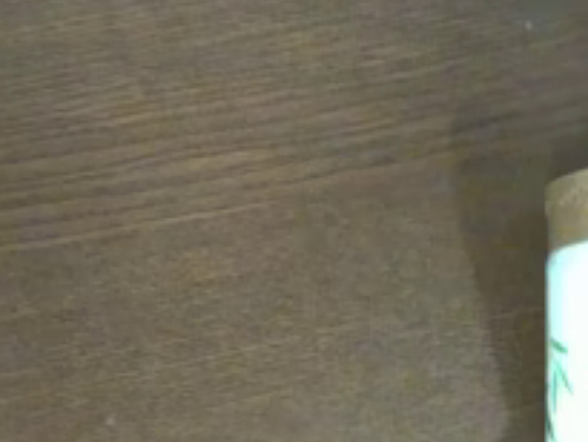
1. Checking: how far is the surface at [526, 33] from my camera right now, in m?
roughly 0.40 metres
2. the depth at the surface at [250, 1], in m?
roughly 0.39 metres
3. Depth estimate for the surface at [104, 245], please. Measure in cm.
roughly 35 centimetres
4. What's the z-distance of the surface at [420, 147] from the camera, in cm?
roughly 38 centimetres
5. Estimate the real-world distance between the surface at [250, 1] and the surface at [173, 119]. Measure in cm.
roughly 6 centimetres
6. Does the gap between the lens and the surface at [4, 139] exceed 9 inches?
yes
